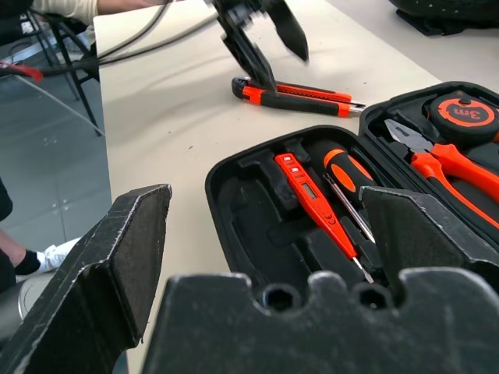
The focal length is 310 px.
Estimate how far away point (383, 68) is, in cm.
38.6
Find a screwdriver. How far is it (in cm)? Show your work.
Position in the image: (313, 200)
Edge pixels: (317, 224), (333, 213)
Apparent size = √((333 - 317)² + (224 - 213)²) = 19 px
Real size ≈ 1.5 cm
Depth = focal length × real size / apparent size = 310 × 1.5 / 19 = 24.5 cm
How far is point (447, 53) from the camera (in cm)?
40.4
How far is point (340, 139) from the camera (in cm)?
27.6
